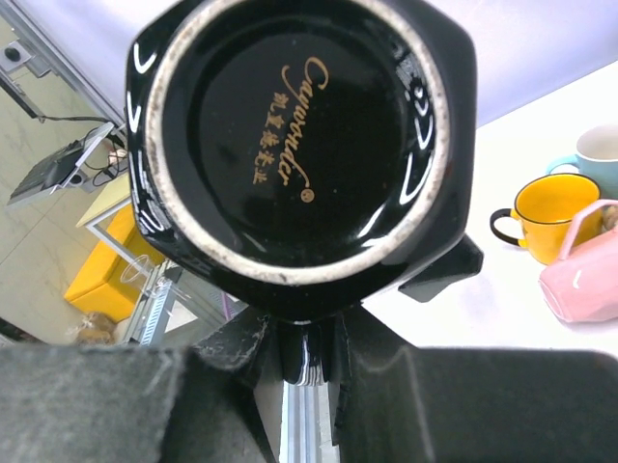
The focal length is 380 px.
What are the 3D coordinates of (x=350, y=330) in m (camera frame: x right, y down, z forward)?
(0.009, 0.023, 0.088)

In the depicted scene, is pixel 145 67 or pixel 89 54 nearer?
pixel 145 67

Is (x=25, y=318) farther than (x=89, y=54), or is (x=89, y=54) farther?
(x=25, y=318)

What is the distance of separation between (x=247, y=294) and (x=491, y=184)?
655mm

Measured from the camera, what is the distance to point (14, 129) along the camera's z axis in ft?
8.037

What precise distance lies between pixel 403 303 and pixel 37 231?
290.4cm

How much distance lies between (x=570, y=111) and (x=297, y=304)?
30.84 inches

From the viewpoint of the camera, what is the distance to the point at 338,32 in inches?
2.41

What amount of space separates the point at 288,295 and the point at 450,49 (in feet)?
0.161

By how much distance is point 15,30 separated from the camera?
26.58 inches

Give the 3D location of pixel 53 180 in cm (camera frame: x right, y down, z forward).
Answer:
(-51.4, -10.7, 74.5)

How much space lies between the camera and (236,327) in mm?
89

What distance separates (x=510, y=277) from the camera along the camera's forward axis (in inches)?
19.60

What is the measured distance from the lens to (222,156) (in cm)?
6.9

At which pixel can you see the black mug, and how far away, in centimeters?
(299, 135), 6.8 centimeters

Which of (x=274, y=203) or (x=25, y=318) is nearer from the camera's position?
(x=274, y=203)

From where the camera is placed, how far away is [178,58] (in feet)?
0.198

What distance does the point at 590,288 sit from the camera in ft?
1.211
